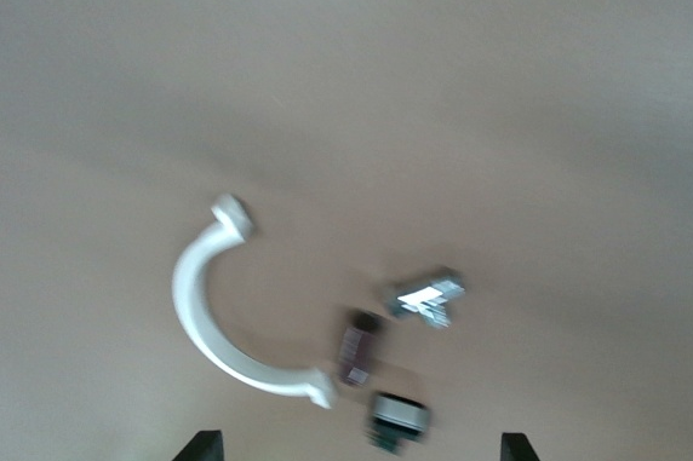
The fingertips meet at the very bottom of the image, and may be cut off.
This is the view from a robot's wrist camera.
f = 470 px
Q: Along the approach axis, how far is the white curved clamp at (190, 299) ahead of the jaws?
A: 23.7 cm along the approach axis.
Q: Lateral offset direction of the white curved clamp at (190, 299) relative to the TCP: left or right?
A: I'm going with left.
